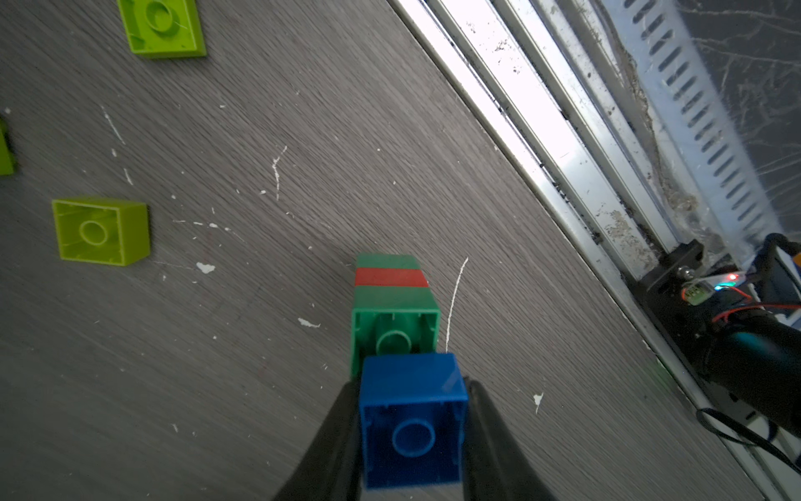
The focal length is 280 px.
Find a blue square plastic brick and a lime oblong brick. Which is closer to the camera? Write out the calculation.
Blue square plastic brick: at (413, 395), depth ~ 8.0 cm
Lime oblong brick: at (101, 226), depth ~ 15.4 cm
Compare the depths: 8.0 < 15.4
Answer: blue square plastic brick
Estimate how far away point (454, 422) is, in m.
0.08
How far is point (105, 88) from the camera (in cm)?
15.7
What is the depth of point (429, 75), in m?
0.17
